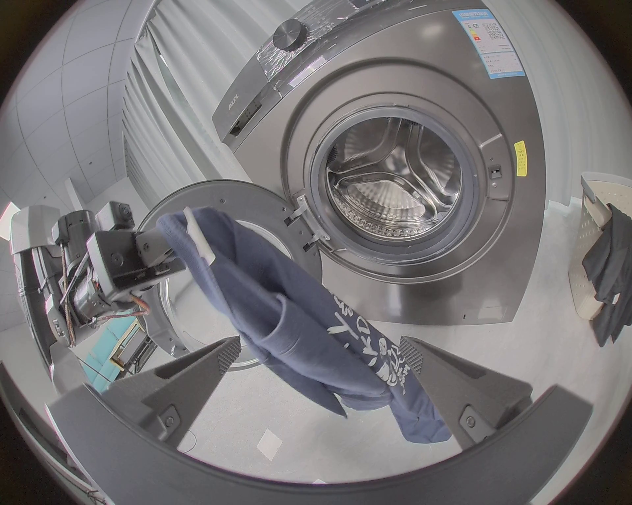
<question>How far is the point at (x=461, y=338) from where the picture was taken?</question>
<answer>39.4 cm.</answer>
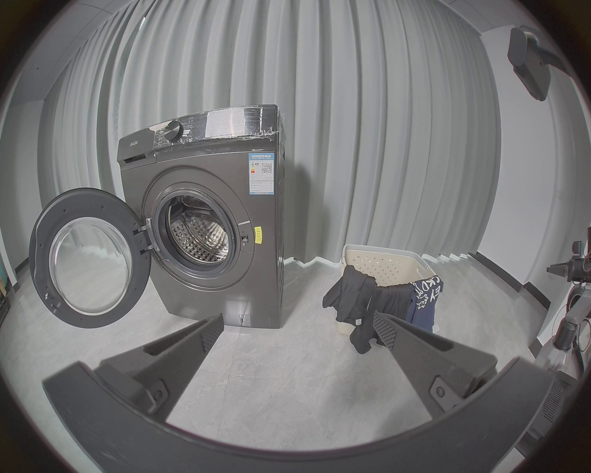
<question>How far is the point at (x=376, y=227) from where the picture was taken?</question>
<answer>114.7 cm.</answer>
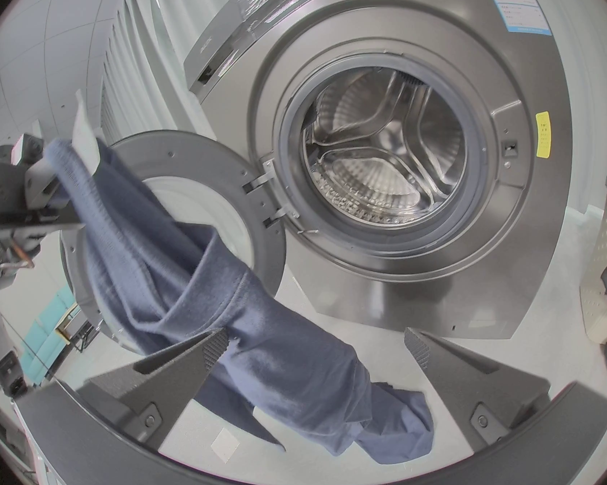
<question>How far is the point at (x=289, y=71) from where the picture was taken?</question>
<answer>21.9 cm.</answer>
